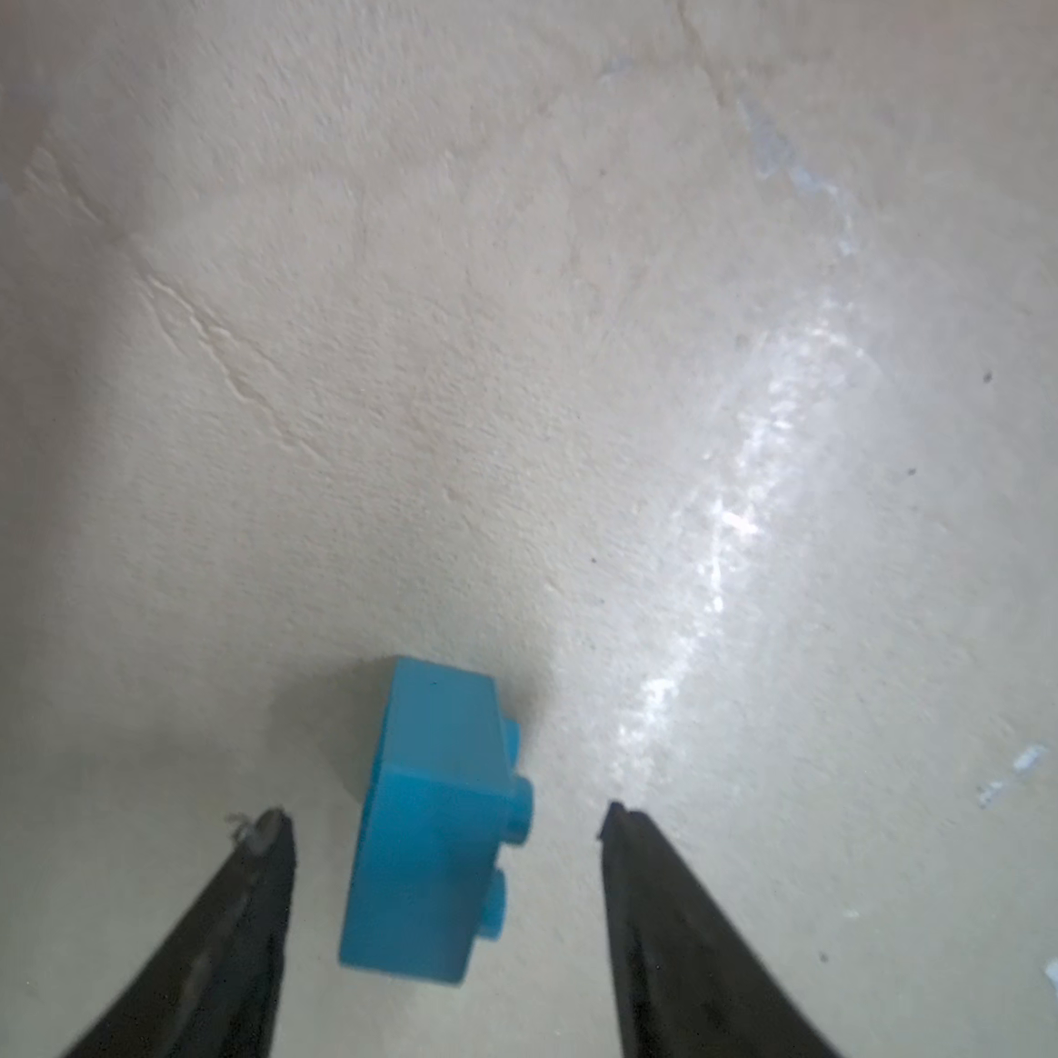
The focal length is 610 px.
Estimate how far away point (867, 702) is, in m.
0.111
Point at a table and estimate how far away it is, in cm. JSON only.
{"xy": [466, 346], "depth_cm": 9.8}
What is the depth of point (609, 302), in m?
0.097
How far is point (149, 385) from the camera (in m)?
0.098
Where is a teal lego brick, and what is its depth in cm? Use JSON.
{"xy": [427, 837], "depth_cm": 7.9}
